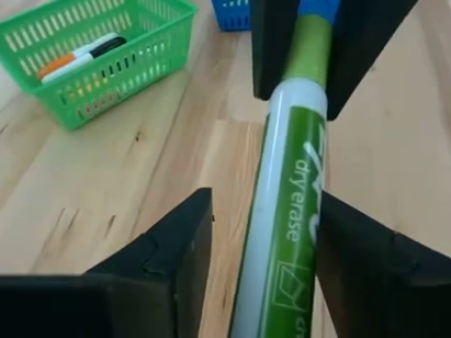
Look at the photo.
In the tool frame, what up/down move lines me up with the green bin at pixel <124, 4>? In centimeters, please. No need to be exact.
up: 7
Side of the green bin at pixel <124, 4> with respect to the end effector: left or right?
left
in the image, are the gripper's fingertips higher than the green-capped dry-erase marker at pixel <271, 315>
Yes.
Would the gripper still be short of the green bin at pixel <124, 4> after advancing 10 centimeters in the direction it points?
Yes.
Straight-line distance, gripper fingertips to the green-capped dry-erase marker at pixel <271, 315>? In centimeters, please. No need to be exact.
4
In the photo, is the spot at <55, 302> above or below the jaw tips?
Below.
